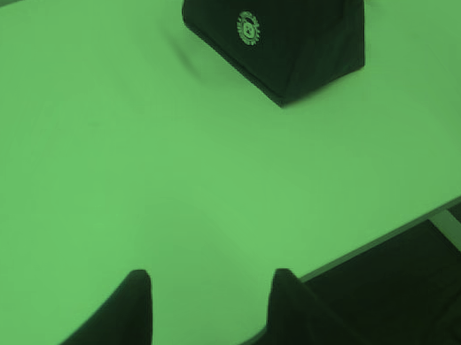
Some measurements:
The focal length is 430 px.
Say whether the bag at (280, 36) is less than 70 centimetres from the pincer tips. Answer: Yes.
